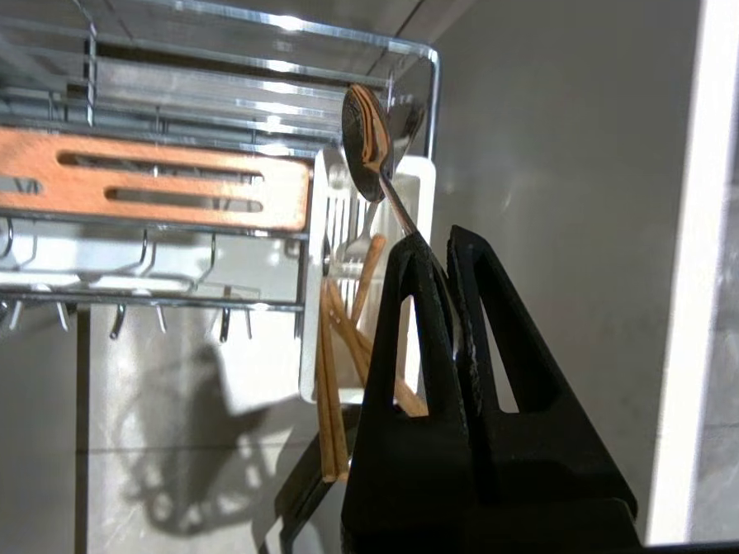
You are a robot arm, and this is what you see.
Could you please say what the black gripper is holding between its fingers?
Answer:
A metal spoon
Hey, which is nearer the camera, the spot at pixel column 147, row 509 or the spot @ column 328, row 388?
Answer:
The spot @ column 328, row 388.
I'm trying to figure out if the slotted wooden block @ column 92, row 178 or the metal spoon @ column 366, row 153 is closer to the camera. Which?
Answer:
The metal spoon.
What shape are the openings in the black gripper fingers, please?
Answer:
Roughly triangular, long and tapering
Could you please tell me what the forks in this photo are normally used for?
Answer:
Eating food
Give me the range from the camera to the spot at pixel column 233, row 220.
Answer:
0.321 m.
